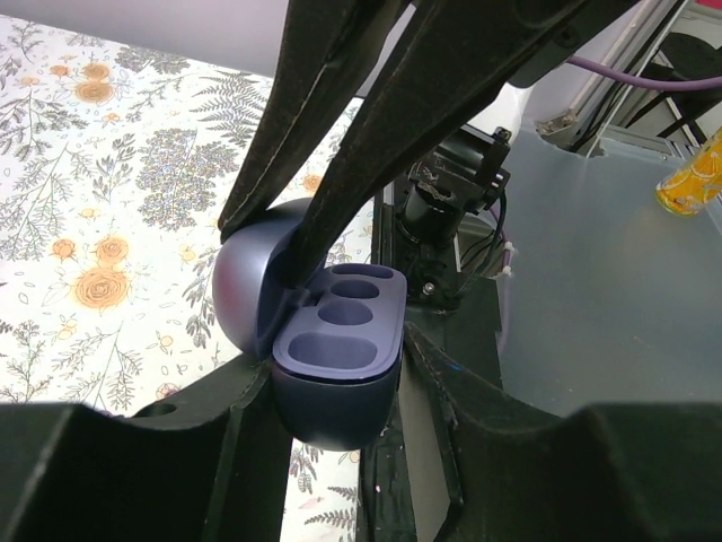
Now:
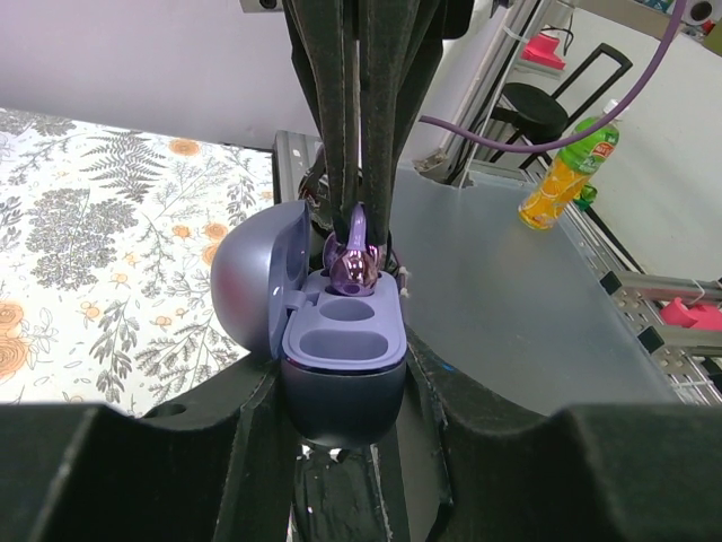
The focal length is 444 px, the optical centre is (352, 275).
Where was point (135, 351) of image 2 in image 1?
hidden
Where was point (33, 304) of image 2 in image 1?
[137, 241]
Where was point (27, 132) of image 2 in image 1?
[146, 69]
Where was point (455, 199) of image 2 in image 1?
[579, 169]
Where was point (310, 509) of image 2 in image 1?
[378, 488]
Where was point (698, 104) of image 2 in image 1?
out of view
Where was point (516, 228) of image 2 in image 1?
[650, 210]
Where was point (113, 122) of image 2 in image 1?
[225, 62]
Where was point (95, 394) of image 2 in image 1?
[184, 337]
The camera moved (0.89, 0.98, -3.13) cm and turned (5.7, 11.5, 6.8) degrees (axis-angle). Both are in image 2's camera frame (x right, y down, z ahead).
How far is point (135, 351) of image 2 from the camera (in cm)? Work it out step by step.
Match in image 1: hidden, so can't triangulate
Depth ≈ 39.2 cm
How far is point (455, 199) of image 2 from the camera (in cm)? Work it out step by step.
Match in image 1: (579, 169)
Lens distortion: small
Without the rotation = (579, 169) rotated by (-5.7, -11.5, -6.8) degrees = (463, 202)
Disparity in x = 463 - 455 = 8 px, too small to triangulate
Depth ≈ 74.0 cm
